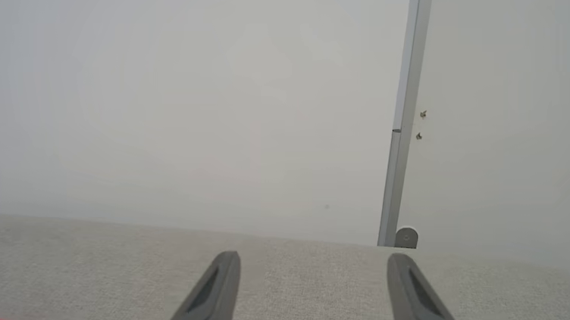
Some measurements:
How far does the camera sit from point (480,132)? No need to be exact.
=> around 23 inches
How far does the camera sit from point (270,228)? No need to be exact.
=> around 27 inches
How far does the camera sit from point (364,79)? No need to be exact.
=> around 23 inches
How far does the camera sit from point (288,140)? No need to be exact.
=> around 25 inches
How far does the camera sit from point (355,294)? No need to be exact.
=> around 13 inches
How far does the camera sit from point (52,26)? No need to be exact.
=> around 25 inches
